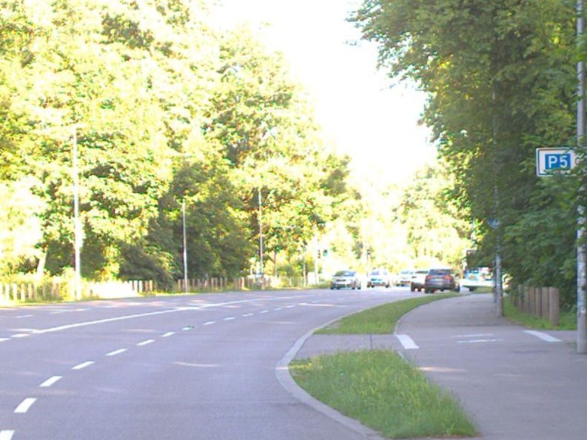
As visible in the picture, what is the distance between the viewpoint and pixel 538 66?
200 ft

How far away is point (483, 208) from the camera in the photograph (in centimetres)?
7775

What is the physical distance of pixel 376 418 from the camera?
24.2m

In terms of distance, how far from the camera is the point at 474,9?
60157mm

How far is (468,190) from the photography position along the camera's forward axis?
74539 millimetres

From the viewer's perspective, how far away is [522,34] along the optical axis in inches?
2417

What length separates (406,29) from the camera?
68932 mm

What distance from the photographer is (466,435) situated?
21.4 meters
